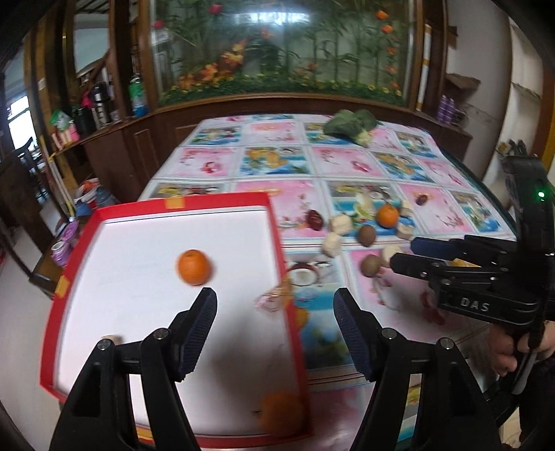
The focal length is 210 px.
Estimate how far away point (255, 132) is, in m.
0.506
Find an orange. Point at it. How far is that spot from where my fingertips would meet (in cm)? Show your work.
Where the fingertips would meet: pixel (274, 290), depth ≈ 13.1 cm
Orange: pixel (193, 267), depth ≈ 18.0 cm
Ahead = object depth − fingertip depth = 18.0 − 13.1 = 4.9 cm
Right of the fingertips ≈ -7.3 cm
Down from the fingertips ≈ -0.5 cm
Straight-line distance = √(ahead² + right² + down²) = √(4.9² + (-7.3)² + (-0.5)²) = 8.8 cm
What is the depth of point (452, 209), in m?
0.301
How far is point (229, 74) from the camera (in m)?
1.023
